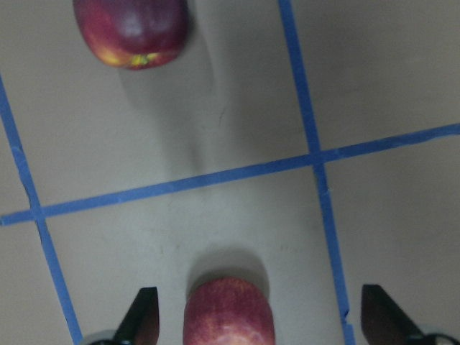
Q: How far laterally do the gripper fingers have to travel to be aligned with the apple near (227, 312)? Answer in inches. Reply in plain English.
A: From here, 0.6in left.
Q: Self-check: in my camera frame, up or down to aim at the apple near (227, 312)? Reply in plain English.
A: Shift down.
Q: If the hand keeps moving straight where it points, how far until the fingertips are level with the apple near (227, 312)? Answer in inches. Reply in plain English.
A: Estimated 3.4in.
